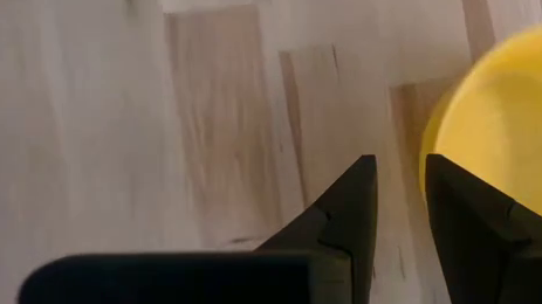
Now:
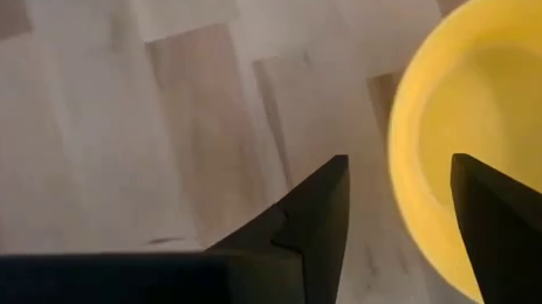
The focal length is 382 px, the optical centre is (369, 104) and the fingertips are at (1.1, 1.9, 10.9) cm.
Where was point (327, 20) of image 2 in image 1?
[359, 22]
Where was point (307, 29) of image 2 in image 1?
[337, 28]
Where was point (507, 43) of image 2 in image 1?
[523, 73]
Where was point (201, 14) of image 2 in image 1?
out of view
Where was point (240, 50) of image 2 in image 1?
[267, 38]
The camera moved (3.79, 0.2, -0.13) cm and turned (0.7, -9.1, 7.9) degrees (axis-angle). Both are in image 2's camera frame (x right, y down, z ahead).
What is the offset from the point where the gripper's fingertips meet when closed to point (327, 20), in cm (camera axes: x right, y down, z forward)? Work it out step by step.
Same point in image 1: (359, 22)
Lens distortion: small
Corrected for the turn = (359, 22) rotated by (-0.7, 9.1, -7.9) degrees = (409, 24)
Disparity in x = 409 - 327 = 82 px
Pixels from centre = 409 - 369 = 40 px
Depth = (focal length * move right - pixels from centre * move ahead) / disparity = (382 * 3.79 - 40 * (-0.13)) / 82 = (1447.78 - (-5.2)) / 82 = 1452.98 / 82 = 17.7 cm
Right of the camera = (x - centre x) * depth / focal length = (327 - 369) * 17.7 / 382 = -1.9 cm
Down from the camera = (y - centre y) * depth / focal length = (20 - 104) * 17.7 / 382 = -3.9 cm
From the fingertips = (right, down, depth) - fingertips = (-1.9, -3.9, 17.7) - (1.1, 1.9, 10.9) = (-3.0, -5.8, 6.8) cm
Between the fingers? no
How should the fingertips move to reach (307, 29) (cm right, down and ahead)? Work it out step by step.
Same point in image 1: (337, 28)
Lens distortion: small
Corrected for the turn = (337, 28) rotated by (-0.7, 9.1, -7.9) degrees = (388, 34)
Disparity in x = 388 - 307 = 81 px
Pixels from centre = 388 - 369 = 19 px
Depth = (focal length * move right - pixels from centre * move ahead) / disparity = (382 * 3.79 - 19 * (-0.13)) / 81 = (1447.78 - (-2.47)) / 81 = 1450.25 / 81 = 17.9 cm
Right of the camera = (x - centre x) * depth / focal length = (307 - 369) * 17.9 / 382 = -2.9 cm
Down from the camera = (y - centre y) * depth / focal length = (29 - 104) * 17.9 / 382 = -3.5 cm
From the fingertips = (right, down, depth) - fingertips = (-2.9, -3.5, 17.9) - (1.1, 1.9, 10.9) = (-4.0, -5.4, 7.0) cm
Between the fingers? no
